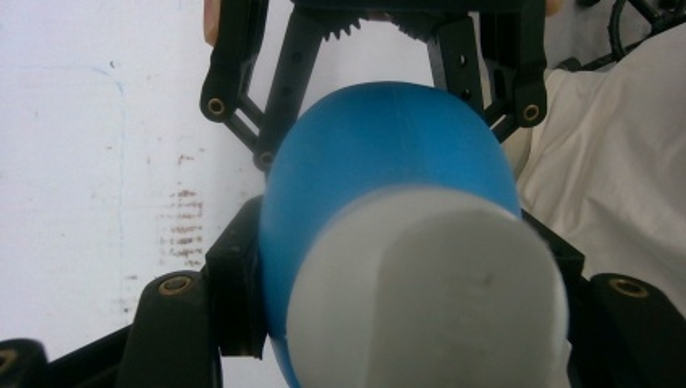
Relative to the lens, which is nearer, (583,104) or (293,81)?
(293,81)

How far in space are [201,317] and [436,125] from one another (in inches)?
2.42

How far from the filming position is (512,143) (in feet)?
1.420

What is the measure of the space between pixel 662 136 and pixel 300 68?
400 millimetres

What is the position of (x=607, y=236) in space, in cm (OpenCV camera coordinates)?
(26.8, 4.3, 35.4)

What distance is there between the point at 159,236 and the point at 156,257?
0.020 meters

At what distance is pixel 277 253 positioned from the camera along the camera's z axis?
78 mm

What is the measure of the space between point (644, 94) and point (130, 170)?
1.719ft

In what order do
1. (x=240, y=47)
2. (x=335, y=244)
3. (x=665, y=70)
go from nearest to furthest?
1. (x=335, y=244)
2. (x=240, y=47)
3. (x=665, y=70)

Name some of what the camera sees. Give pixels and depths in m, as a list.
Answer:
- blue shoulder (364, 180): 0.070 m
- cap (429, 291): 0.058 m

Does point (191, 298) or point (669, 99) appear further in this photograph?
point (669, 99)

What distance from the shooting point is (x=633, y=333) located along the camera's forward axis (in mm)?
59

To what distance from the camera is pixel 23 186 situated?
330 millimetres

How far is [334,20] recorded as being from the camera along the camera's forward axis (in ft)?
0.315

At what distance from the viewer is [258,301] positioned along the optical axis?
0.080 metres

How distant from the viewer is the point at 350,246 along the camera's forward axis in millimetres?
59

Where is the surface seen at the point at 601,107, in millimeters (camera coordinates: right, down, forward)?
(293, -99, 396)

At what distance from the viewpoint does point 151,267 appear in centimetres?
32.8
